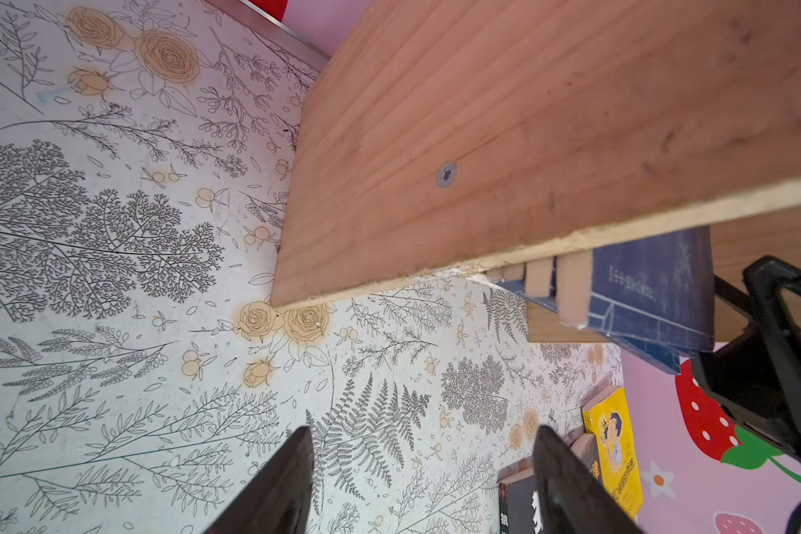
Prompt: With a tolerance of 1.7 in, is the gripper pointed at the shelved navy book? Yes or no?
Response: no

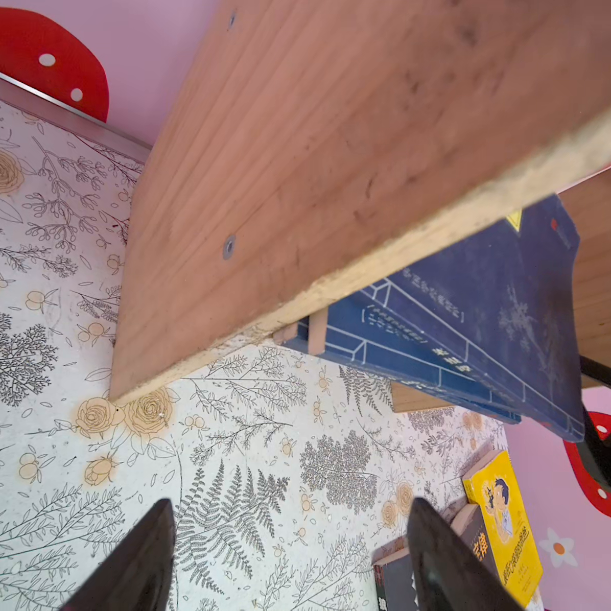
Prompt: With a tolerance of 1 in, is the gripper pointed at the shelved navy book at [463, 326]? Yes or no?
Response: no

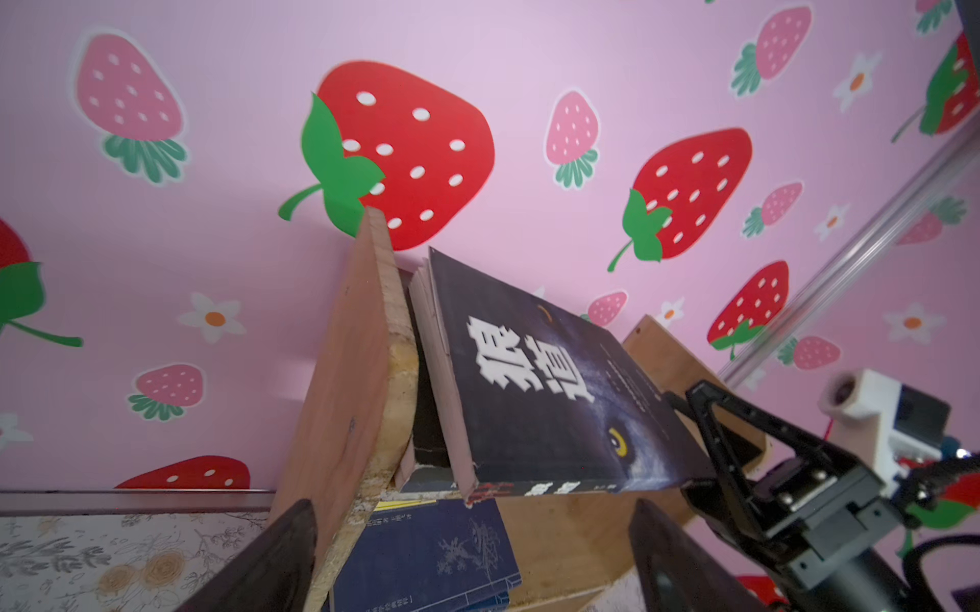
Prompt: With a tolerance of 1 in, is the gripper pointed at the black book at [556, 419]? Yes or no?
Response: no

